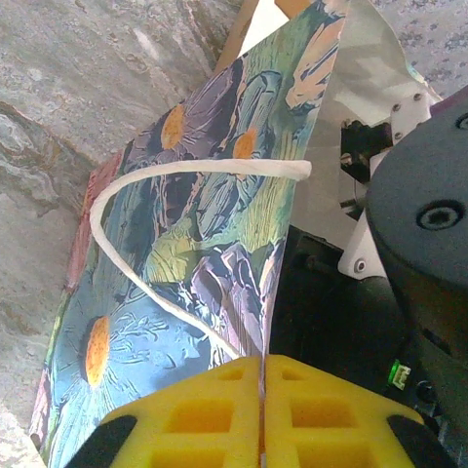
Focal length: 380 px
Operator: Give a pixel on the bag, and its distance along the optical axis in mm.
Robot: (181, 262), 139 millimetres
